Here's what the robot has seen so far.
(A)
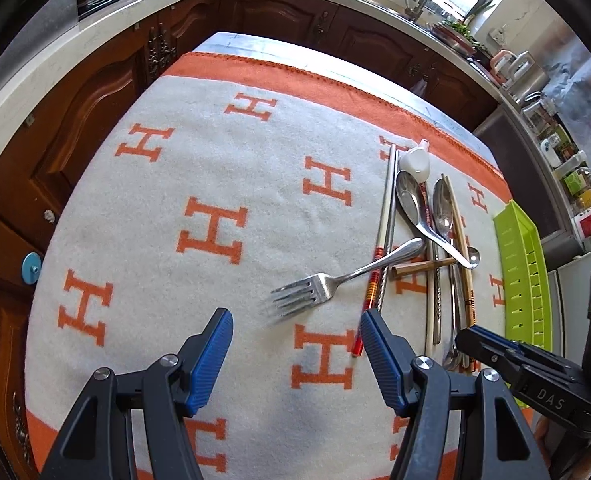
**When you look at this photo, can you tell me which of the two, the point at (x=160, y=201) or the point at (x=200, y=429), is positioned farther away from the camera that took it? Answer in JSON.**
{"answer": "point at (x=160, y=201)"}

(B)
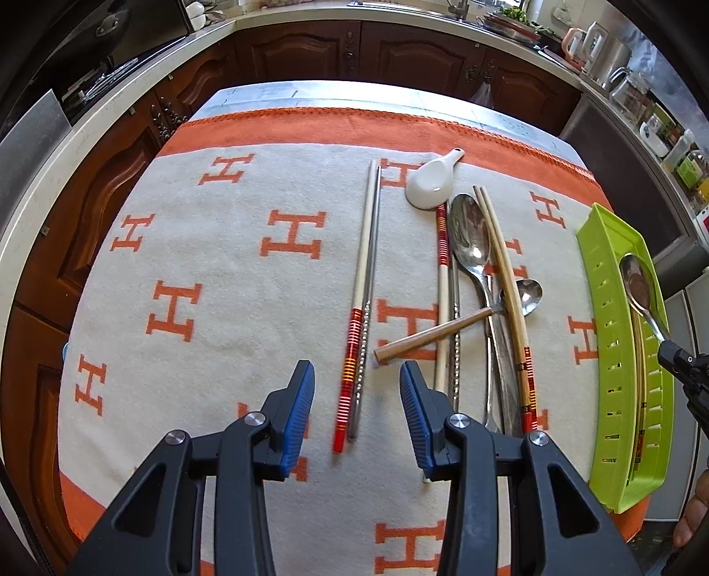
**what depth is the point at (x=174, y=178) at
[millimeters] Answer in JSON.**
{"answer_mm": 226}

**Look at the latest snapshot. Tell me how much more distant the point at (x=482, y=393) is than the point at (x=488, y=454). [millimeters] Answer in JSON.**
{"answer_mm": 100}

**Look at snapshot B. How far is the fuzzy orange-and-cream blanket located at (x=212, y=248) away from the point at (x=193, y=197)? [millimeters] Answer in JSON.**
{"answer_mm": 72}

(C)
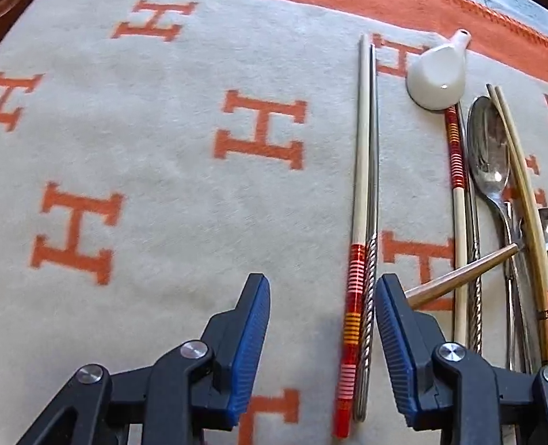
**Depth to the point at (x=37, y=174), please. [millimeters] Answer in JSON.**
{"answer_mm": 159}

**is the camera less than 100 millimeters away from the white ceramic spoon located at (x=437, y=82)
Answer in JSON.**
{"answer": false}

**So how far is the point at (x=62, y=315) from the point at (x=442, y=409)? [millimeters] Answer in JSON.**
{"answer_mm": 154}

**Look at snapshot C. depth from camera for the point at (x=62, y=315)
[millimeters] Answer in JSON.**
{"answer_mm": 139}

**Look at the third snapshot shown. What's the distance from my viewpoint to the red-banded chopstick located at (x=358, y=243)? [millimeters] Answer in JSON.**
{"answer_mm": 164}

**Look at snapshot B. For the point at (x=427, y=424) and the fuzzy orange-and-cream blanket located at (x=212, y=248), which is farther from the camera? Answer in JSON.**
{"answer": "fuzzy orange-and-cream blanket located at (x=212, y=248)"}

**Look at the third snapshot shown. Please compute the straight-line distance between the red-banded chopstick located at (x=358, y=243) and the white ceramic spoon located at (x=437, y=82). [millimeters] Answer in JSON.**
{"answer_mm": 122}

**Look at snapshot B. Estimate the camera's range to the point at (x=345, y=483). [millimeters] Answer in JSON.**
{"answer_mm": 137}

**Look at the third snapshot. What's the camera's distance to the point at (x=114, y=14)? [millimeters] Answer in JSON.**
{"answer_mm": 203}

